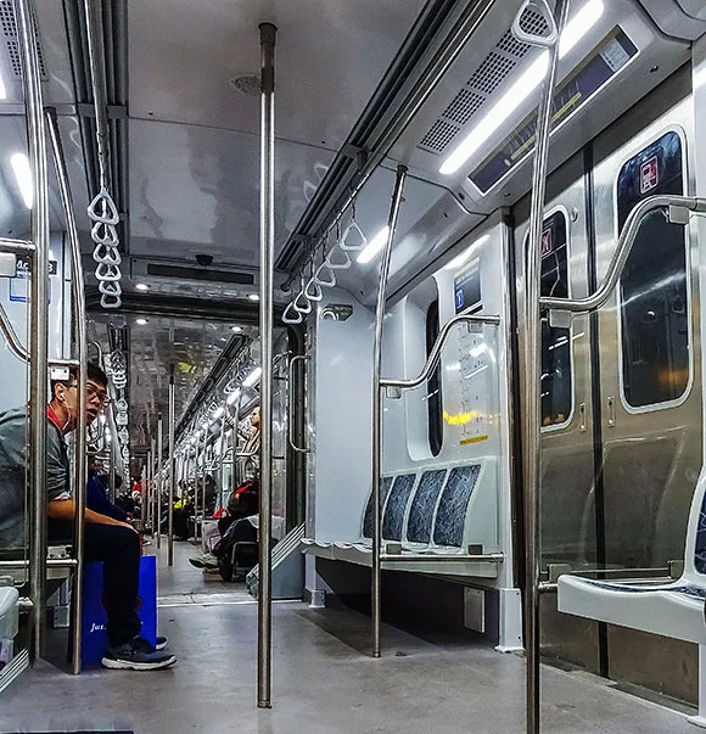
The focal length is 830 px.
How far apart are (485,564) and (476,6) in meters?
2.68

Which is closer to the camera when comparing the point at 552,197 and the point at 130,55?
the point at 130,55

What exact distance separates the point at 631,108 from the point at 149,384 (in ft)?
35.2

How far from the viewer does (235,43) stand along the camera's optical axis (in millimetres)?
3324

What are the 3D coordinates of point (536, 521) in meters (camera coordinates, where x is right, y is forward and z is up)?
(0.52, 2.36, -0.44)

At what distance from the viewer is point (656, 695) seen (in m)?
3.10

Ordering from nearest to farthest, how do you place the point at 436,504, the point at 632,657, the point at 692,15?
the point at 692,15, the point at 632,657, the point at 436,504

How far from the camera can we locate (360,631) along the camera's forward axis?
492 centimetres

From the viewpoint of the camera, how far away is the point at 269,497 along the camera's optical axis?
3020 millimetres

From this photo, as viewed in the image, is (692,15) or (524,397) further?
(524,397)

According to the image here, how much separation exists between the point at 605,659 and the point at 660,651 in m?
0.40

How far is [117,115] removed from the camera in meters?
3.90

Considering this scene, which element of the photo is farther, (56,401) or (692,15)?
(56,401)

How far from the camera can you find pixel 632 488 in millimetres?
3326

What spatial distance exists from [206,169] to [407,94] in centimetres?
145

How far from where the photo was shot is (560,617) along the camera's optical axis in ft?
12.6

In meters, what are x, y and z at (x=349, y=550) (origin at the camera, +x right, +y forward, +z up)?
(-0.02, 4.75, -1.06)

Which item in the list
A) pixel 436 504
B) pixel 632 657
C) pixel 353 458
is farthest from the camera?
pixel 353 458

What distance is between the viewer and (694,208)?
2.75 m

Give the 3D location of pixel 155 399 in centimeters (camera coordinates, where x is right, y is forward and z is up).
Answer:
(-366, 1533, -61)

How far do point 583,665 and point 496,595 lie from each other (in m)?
0.72

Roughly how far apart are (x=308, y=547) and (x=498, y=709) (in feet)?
11.0

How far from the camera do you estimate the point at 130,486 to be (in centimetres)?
2827
